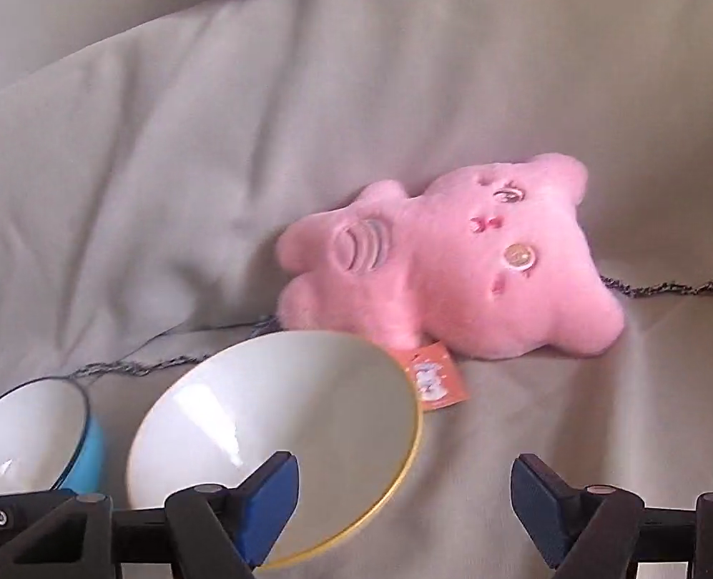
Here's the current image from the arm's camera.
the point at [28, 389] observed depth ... 0.329 metres
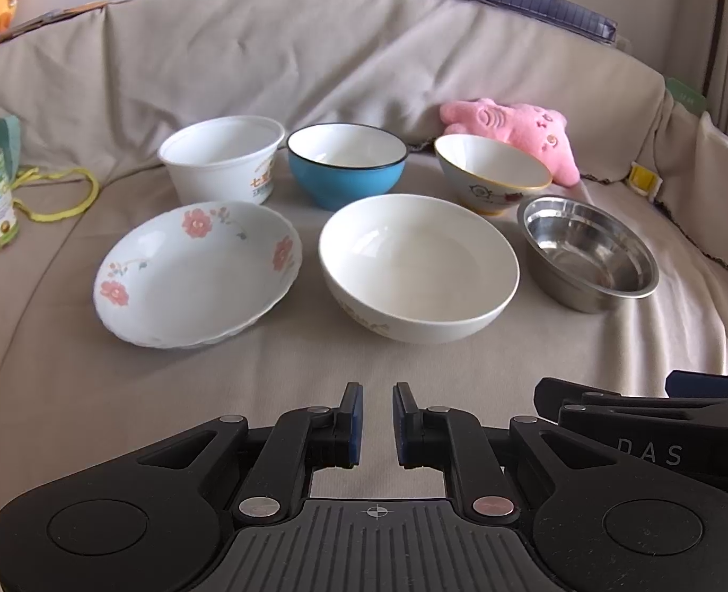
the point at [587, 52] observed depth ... 0.574 metres
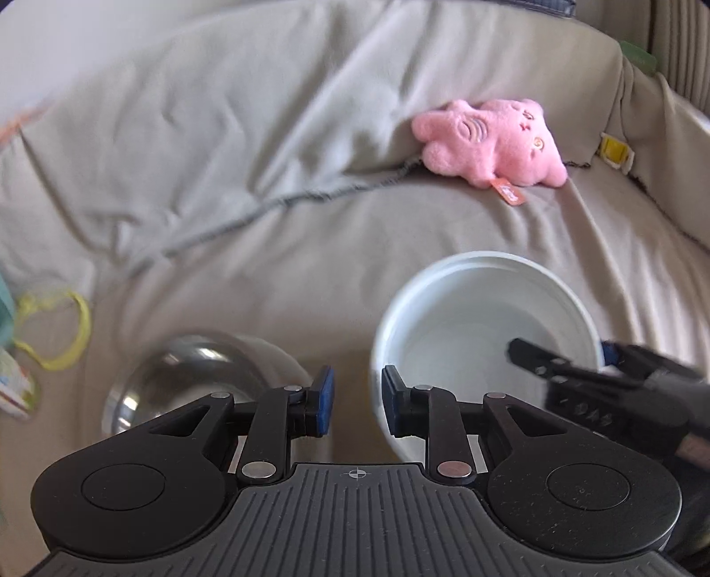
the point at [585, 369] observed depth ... 0.155 metres
